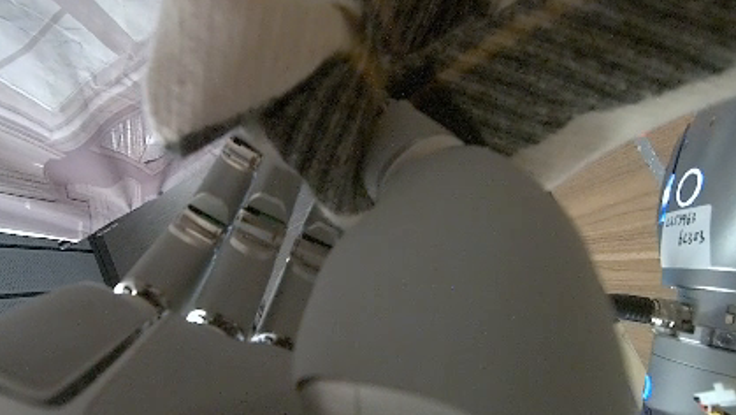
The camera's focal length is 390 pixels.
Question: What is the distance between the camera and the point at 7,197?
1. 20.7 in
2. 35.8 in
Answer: 1. 20.7 in

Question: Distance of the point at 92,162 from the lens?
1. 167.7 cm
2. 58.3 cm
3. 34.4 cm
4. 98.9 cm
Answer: 2. 58.3 cm

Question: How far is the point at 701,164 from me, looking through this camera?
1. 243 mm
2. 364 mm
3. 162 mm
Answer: 1. 243 mm

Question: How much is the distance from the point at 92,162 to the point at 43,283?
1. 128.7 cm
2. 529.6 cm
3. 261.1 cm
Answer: 1. 128.7 cm

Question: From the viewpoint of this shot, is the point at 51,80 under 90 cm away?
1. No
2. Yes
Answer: 2. Yes

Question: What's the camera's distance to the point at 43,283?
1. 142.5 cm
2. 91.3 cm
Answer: 1. 142.5 cm

